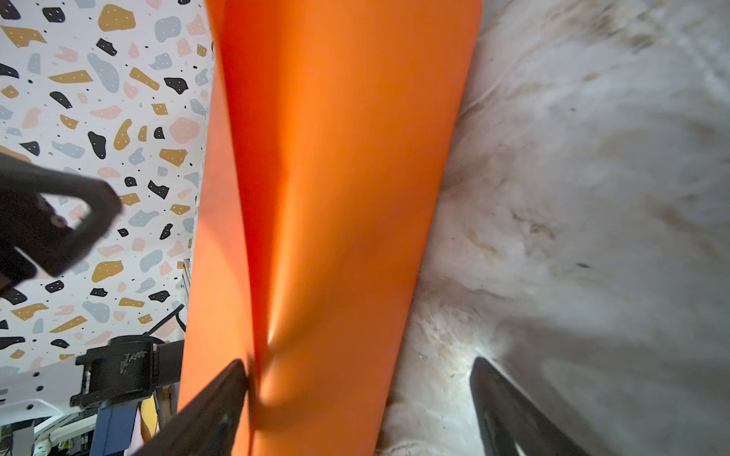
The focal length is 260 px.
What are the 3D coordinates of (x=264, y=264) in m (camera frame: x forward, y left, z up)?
(0.088, 0.033, -0.012)

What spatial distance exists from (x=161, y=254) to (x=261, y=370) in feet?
2.442

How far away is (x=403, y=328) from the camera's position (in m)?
0.130

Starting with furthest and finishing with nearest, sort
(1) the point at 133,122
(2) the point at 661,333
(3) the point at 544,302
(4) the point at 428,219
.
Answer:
(1) the point at 133,122 → (4) the point at 428,219 → (3) the point at 544,302 → (2) the point at 661,333

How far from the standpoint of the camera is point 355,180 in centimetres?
9.0

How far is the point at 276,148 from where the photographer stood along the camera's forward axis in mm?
83

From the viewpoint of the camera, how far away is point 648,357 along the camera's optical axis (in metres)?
0.073

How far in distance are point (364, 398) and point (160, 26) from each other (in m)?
0.763

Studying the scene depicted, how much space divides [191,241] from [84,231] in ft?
2.124

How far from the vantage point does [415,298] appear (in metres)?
0.132

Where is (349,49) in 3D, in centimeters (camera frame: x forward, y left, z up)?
(8.0, 0.3, 5.2)

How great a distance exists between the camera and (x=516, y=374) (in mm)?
97

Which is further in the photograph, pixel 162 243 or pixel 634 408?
pixel 162 243

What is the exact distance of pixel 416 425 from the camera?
0.128m

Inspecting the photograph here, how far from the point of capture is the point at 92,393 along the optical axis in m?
0.339

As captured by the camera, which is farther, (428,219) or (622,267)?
(428,219)

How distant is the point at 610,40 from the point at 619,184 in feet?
0.144

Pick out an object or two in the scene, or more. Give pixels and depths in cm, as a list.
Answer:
- paper [335,197]: 8.8 cm
